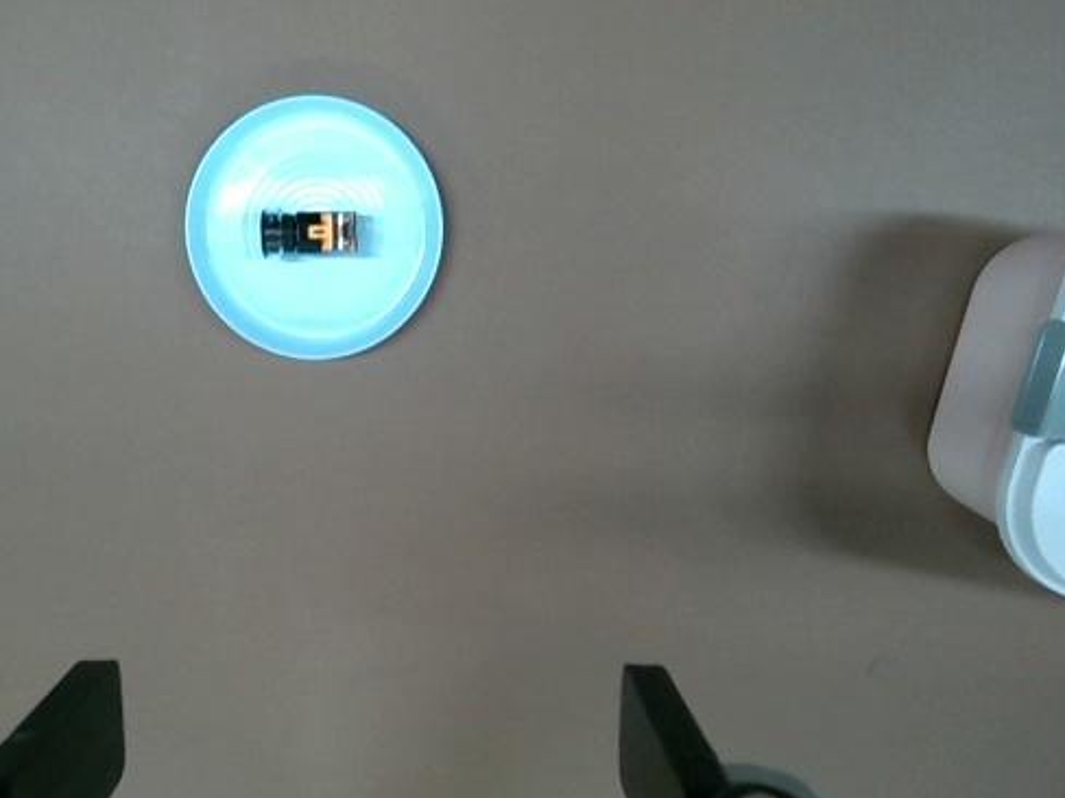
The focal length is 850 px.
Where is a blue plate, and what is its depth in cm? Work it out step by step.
Location: (315, 151)
Edge pixels: (314, 97), (314, 358)
Apparent span = 358 - 97 = 261 px
Actual span ≈ 18.4 cm
Depth = focal length * actual span / apparent span = 850 * 18.4 / 261 = 59.9 cm
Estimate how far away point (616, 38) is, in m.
0.584
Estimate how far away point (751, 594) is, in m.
0.641
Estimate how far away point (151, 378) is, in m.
0.639
